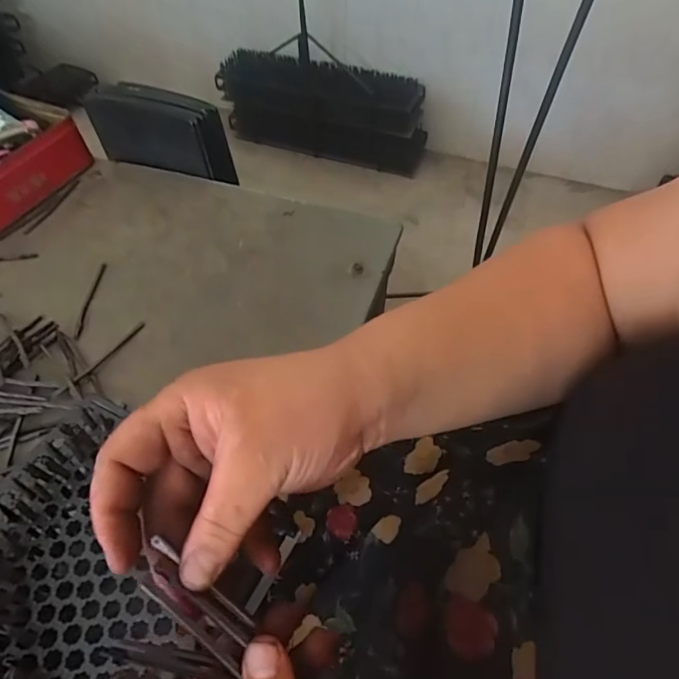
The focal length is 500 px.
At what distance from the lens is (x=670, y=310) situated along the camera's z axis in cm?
26.3

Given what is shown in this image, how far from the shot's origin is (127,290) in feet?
1.603

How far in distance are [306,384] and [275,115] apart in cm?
138.0

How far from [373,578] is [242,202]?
399 mm

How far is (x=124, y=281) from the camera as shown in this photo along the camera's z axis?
0.498 metres

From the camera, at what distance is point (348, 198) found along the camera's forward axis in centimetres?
138.5

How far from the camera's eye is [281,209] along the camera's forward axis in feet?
1.807

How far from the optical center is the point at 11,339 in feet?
1.458

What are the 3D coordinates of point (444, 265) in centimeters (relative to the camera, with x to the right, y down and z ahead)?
(24.4, -17.2, 116.3)

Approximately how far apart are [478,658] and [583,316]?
0.615ft

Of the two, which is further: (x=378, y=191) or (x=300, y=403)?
(x=378, y=191)

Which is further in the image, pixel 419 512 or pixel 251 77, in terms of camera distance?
pixel 251 77

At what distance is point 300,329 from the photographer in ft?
1.524

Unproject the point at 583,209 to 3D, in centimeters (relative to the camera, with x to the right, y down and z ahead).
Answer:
(70.8, -37.7, 145.3)

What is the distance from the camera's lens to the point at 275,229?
527 millimetres

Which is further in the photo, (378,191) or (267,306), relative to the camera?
(378,191)

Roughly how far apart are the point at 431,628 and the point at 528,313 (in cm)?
18.3

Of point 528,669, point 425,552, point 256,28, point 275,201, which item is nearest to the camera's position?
point 528,669

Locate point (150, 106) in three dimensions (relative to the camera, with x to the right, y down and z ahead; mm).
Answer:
(-204, -251, 542)

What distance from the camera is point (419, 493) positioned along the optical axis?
384 mm

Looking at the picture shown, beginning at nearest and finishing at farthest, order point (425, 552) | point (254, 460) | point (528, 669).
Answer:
point (254, 460) < point (528, 669) < point (425, 552)

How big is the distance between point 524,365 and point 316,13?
108.2 cm

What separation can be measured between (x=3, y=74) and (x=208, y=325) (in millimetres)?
1555
